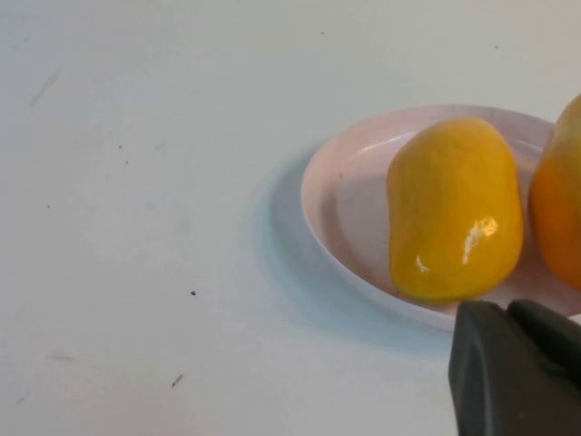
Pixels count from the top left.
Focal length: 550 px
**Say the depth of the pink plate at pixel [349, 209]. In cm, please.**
The camera is separated from the pink plate at pixel [349, 209] by 33.1 centimeters.

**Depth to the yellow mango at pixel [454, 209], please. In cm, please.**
The photo places the yellow mango at pixel [454, 209] at a depth of 24.6 centimeters.

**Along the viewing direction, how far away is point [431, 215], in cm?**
Seen from the camera, point [431, 215] lies at a depth of 25.0 centimeters.

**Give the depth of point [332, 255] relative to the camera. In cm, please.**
The estimated depth of point [332, 255] from the camera is 27.5 centimeters.

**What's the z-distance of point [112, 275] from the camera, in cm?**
Point [112, 275] is at a depth of 30.1 centimeters.

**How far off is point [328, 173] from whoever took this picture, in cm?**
Relative to the camera, point [328, 173] sits at a depth of 34.7 centimeters.

